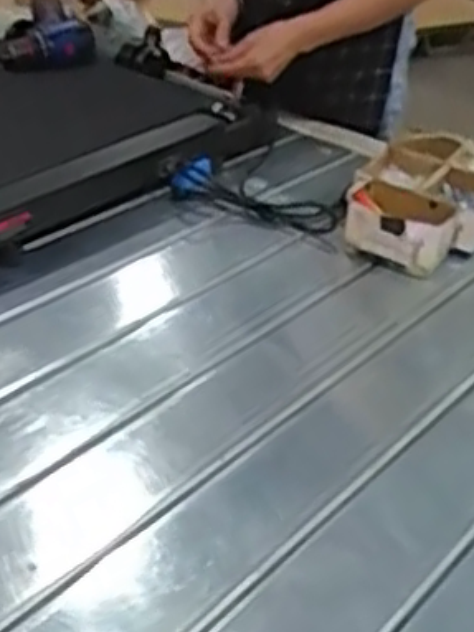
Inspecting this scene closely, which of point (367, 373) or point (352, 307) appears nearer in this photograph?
point (367, 373)

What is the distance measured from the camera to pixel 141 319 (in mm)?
1038

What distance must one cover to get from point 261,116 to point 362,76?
8.06 inches

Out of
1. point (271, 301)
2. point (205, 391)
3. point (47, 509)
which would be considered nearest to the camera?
point (47, 509)

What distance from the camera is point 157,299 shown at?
1.077 metres

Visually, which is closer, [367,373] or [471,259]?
[367,373]

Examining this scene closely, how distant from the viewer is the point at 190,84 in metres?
1.526

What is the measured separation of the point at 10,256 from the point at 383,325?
432mm

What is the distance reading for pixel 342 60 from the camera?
157.8 centimetres

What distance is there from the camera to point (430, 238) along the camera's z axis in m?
1.178

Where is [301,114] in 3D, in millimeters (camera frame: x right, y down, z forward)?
(108, -343, 1660)

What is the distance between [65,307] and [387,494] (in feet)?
1.374

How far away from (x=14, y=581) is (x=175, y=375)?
31.1 cm

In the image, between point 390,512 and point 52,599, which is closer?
point 52,599

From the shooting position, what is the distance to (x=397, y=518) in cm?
80.0

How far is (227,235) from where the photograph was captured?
4.120 ft

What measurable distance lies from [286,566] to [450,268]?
0.602 m

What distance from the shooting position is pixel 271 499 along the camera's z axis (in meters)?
0.802

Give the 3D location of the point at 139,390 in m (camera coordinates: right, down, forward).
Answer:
(-0.094, 0.072, 0.913)

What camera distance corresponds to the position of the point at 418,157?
138.1cm

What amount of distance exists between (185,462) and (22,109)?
81.2 centimetres

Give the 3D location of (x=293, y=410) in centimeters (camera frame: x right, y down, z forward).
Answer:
(5.4, 9.1, 92.5)

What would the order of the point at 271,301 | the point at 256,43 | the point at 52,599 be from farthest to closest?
1. the point at 256,43
2. the point at 271,301
3. the point at 52,599
